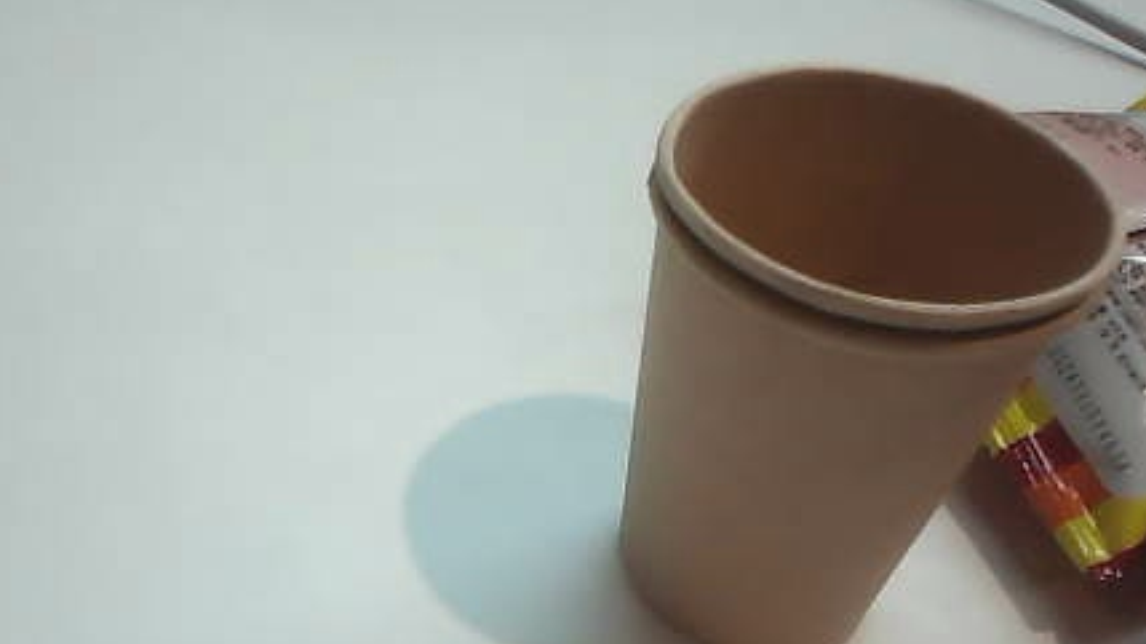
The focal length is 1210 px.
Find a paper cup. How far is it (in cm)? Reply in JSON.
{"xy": [864, 359], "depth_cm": 18.0}
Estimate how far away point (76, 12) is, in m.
0.445
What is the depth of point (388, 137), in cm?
39.4
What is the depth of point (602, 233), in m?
0.360
